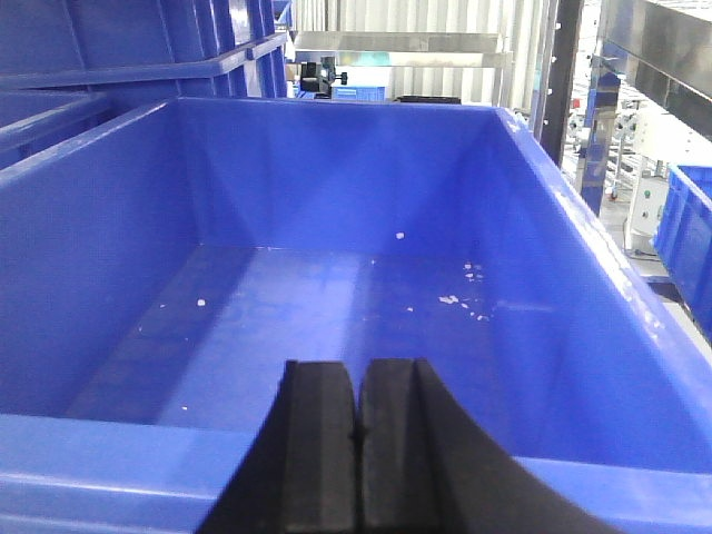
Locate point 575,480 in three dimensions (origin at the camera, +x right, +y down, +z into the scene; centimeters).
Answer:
(5.2, 5.4, 13.0)

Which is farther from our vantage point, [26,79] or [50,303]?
[26,79]

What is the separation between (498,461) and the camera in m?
0.077

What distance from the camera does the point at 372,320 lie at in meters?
0.499

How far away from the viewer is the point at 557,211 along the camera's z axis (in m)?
0.312

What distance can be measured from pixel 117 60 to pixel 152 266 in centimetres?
23.3

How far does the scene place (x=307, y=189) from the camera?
59.4 centimetres

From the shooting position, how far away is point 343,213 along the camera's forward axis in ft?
1.970

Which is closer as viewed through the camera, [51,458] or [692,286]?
[51,458]

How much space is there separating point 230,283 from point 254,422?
0.198 m

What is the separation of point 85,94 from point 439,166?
14.86 inches

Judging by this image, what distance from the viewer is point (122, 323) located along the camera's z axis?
46.7cm

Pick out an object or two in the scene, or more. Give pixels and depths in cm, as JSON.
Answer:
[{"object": "metal rack post", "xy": [562, 78], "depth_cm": 86.5}]

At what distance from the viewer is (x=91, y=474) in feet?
0.460

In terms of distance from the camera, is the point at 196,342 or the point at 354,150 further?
the point at 354,150

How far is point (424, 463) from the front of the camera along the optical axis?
0.082 meters

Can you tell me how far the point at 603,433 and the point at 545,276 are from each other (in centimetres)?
11.3

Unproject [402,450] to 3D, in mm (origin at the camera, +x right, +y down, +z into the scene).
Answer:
(7, 31, 85)
